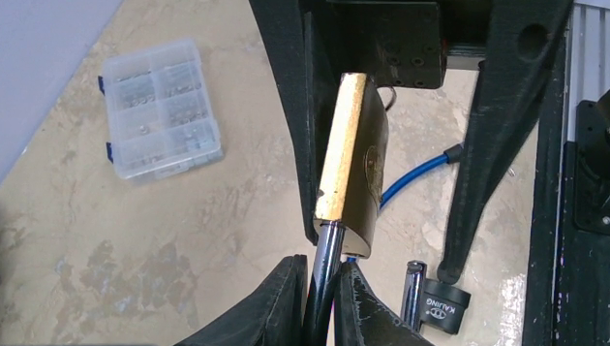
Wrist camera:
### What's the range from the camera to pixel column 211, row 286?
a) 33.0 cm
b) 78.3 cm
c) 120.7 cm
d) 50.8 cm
d) 50.8 cm

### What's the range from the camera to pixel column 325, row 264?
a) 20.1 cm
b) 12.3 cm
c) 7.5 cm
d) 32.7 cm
b) 12.3 cm

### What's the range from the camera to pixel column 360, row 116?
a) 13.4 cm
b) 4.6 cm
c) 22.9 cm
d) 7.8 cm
a) 13.4 cm

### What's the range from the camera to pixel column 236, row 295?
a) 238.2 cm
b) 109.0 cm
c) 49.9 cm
c) 49.9 cm

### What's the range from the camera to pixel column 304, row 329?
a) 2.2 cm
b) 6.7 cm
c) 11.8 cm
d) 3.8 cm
c) 11.8 cm

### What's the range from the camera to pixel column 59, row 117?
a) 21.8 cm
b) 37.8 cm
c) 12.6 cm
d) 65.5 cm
d) 65.5 cm

